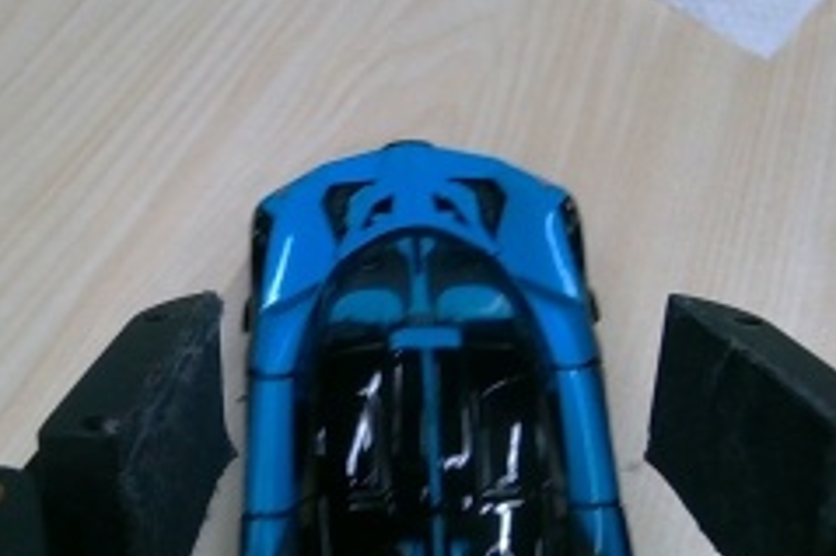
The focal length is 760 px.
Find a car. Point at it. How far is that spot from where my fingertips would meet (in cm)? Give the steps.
Where the fingertips would meet: pixel (439, 348), depth: about 11.4 cm
Car: pixel (428, 403), depth: about 12.4 cm
Forward = object depth - fingertip depth = 12.4 - 11.4 = 1.0 cm
Right of the fingertips: about -0.1 cm
Down from the fingertips: about 1.0 cm
Straight-line distance = sqrt(forward^2 + right^2 + down^2) = sqrt(1.0^2 + (-0.1)^2 + 1.0^2) = 1.4 cm
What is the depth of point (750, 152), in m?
0.190
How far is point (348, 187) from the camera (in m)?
0.164
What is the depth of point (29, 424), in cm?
16.0
